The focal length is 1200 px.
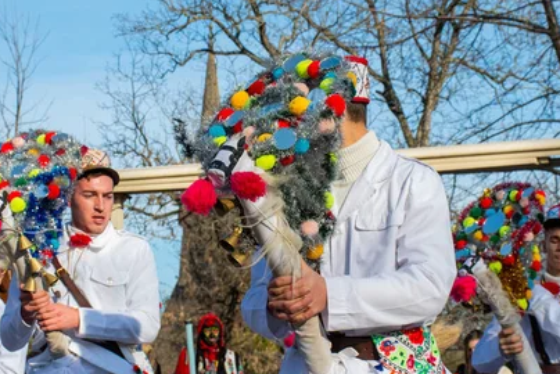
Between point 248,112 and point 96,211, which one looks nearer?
point 248,112

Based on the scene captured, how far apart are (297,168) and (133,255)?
332 cm

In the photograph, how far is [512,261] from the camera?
7718 mm

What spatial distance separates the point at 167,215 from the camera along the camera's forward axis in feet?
63.9

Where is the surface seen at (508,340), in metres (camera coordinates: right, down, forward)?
(1.34, 0.90, 7.13)

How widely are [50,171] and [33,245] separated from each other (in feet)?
1.30

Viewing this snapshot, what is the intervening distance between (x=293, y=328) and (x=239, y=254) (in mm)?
351

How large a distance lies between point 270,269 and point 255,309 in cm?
51

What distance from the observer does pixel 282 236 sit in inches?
151

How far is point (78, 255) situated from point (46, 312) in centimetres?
106

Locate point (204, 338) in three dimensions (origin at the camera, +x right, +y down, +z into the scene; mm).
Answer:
(-835, 1676, 13263)

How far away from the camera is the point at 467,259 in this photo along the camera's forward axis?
6.75 m

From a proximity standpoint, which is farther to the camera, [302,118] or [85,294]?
[85,294]

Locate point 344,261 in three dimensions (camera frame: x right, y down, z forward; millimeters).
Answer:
(230, 265, 4304)

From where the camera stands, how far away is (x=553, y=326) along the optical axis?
25.8 feet

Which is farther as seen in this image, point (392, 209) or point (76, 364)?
point (76, 364)

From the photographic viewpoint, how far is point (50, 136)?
6127mm

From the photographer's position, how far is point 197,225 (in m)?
20.2

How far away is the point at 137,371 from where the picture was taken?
687 centimetres

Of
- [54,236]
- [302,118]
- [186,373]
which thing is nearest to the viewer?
[302,118]

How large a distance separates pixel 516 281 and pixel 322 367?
159 inches

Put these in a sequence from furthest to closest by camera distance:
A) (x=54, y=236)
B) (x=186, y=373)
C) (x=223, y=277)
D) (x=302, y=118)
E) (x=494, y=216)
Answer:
1. (x=223, y=277)
2. (x=186, y=373)
3. (x=494, y=216)
4. (x=54, y=236)
5. (x=302, y=118)

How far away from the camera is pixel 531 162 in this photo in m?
10.3
